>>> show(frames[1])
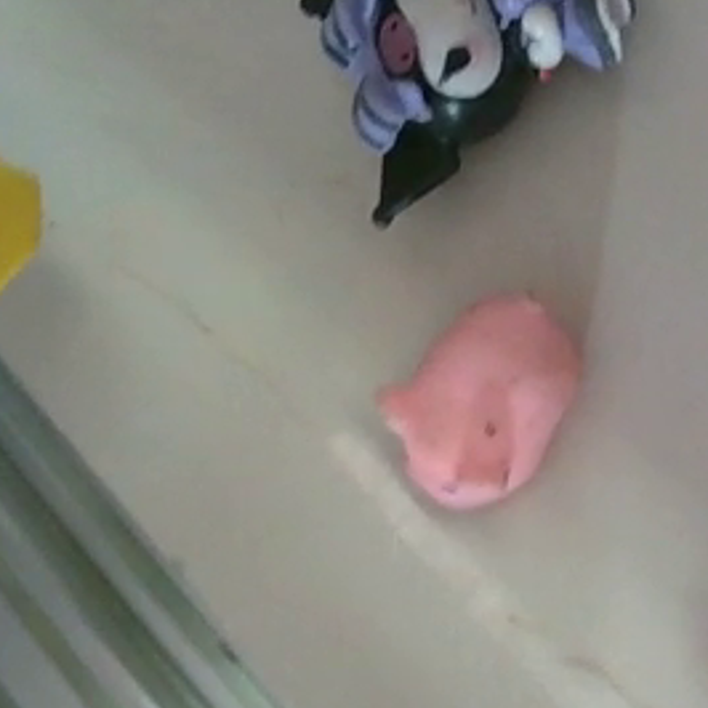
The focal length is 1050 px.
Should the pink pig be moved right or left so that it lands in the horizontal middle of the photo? left
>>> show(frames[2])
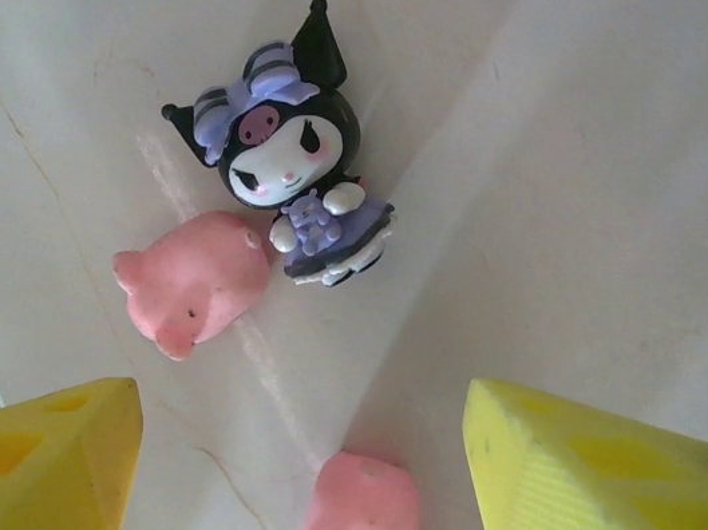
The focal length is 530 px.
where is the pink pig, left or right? left
